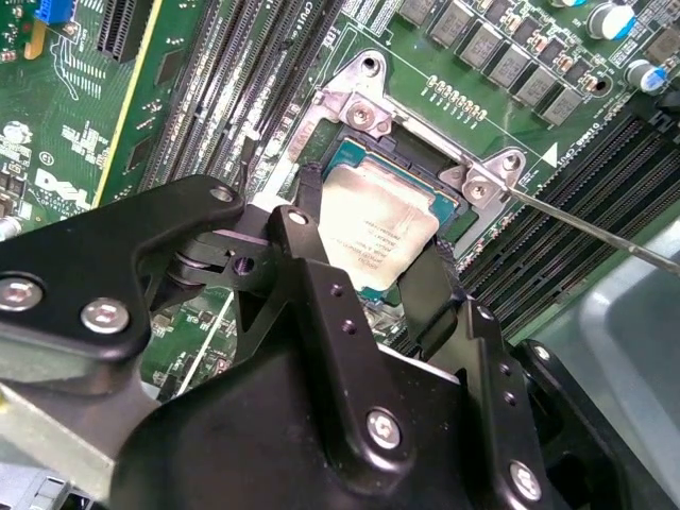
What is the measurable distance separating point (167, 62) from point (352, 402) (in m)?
0.101

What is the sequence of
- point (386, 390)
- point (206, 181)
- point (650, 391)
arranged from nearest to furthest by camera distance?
point (386, 390)
point (206, 181)
point (650, 391)

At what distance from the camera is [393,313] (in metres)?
0.176

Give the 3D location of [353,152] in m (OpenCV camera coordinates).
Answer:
(0.005, -0.032, 0.135)

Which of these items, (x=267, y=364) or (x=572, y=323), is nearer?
(x=267, y=364)

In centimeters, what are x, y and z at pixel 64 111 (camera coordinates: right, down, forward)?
(-9.2, -4.8, 14.0)

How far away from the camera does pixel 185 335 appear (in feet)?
0.645

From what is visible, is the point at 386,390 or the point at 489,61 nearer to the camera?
the point at 386,390

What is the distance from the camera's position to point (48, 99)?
139 mm

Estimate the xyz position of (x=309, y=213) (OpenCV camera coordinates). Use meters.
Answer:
(-0.008, -0.011, 0.119)

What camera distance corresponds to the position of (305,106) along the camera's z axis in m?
0.133

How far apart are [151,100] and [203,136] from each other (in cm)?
2.4

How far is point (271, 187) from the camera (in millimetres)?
149

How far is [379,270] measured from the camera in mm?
157

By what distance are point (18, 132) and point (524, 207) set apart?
0.179m

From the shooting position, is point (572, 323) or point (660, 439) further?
point (572, 323)

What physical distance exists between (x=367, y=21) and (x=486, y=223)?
0.256 feet

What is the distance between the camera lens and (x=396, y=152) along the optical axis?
139 mm

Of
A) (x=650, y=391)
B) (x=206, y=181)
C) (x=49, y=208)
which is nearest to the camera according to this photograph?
(x=206, y=181)

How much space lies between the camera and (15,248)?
63 millimetres

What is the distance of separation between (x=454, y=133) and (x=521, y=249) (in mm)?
53

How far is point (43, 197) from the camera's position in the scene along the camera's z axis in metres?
0.160

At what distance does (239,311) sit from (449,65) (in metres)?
0.093
